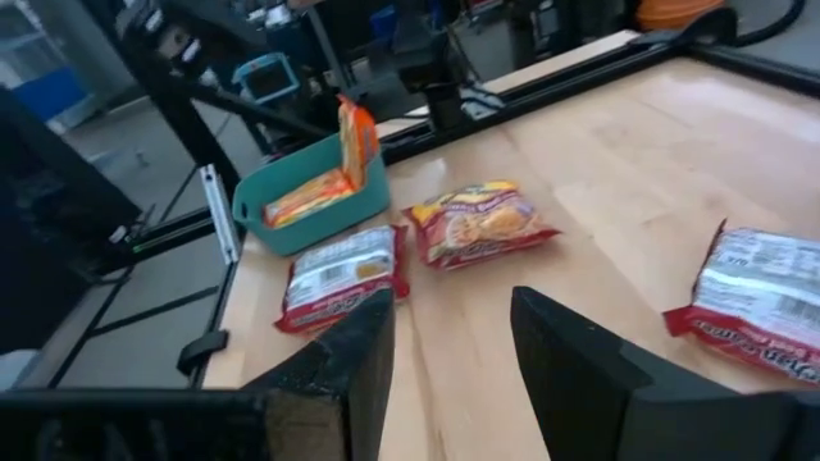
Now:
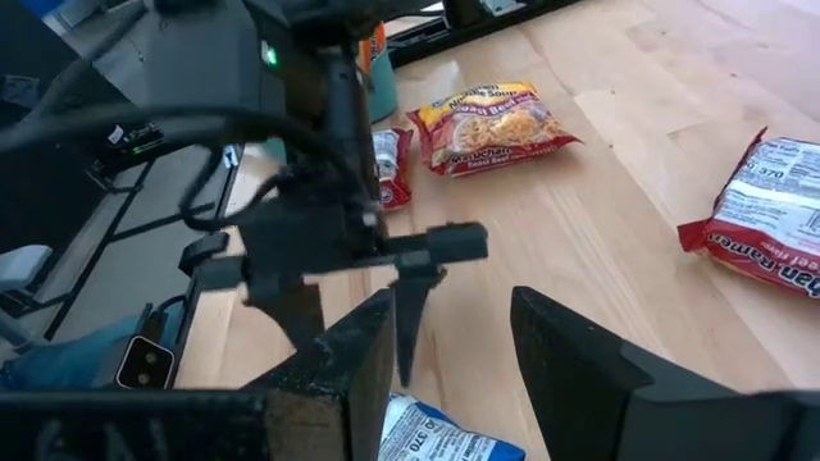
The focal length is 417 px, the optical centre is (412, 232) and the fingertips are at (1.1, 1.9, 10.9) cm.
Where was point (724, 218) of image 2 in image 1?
[703, 304]
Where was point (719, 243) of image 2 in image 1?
[702, 329]
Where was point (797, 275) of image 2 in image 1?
[778, 358]
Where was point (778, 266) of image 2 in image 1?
[759, 349]
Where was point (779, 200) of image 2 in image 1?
[748, 286]
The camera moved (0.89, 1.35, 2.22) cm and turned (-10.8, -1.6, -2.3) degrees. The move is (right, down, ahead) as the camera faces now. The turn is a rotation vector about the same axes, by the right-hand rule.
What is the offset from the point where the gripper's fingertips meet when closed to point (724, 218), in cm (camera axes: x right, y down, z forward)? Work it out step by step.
In image 1: (703, 304)
Lens distortion: small, but there's too little parallax to triangulate reliably
Depth ≈ 25.2 cm
Right of the camera ≈ 19.1 cm
Down from the camera ≈ -0.9 cm
Offset = (right, down, depth) - fingertips = (19.1, -0.9, 25.2) - (1.1, 1.9, 10.9) = (18.0, -2.8, 14.3) cm
If I closed now, would that point be between the fingertips? no
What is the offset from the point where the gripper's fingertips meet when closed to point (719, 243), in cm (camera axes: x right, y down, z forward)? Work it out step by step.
In image 1: (702, 329)
Lens distortion: small, but there's too little parallax to triangulate reliably
Depth ≈ 25.6 cm
Right of the camera ≈ 19.1 cm
Down from the camera ≈ 0.7 cm
Offset = (right, down, depth) - fingertips = (19.1, 0.7, 25.6) - (1.1, 1.9, 10.9) = (18.0, -1.2, 14.7) cm
If I closed now, would that point be between the fingertips? no
